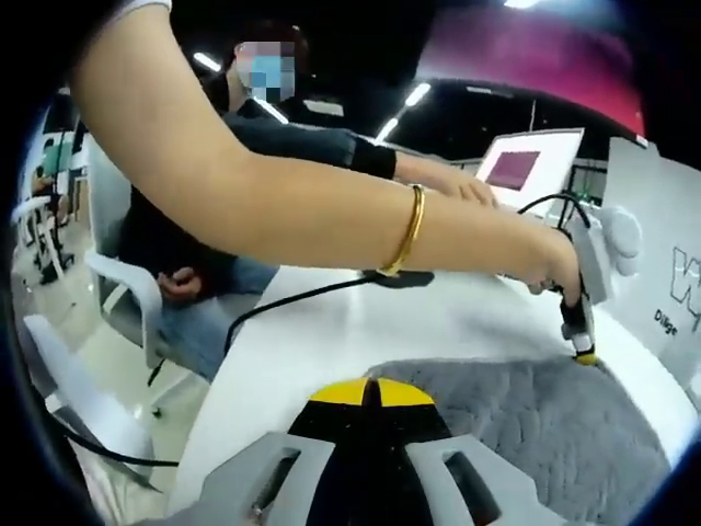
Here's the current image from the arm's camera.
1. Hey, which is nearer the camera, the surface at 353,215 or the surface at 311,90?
surface at 353,215
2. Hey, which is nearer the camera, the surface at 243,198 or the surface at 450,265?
surface at 243,198
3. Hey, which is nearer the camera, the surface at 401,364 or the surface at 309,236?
surface at 309,236
